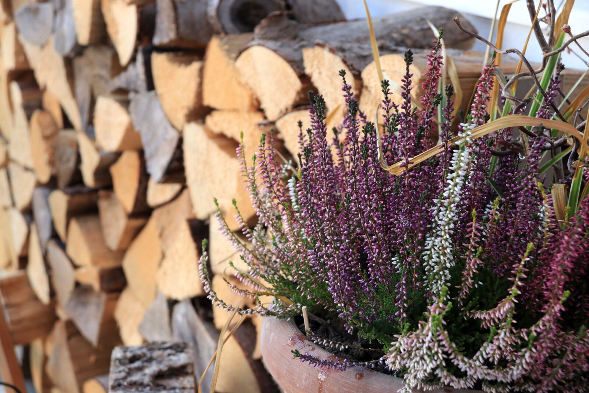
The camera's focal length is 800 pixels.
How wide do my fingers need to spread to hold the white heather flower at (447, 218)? Approximately 1.6 cm.
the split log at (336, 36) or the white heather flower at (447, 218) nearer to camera The white heather flower.
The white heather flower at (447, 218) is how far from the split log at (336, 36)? Approximately 48.9 cm.
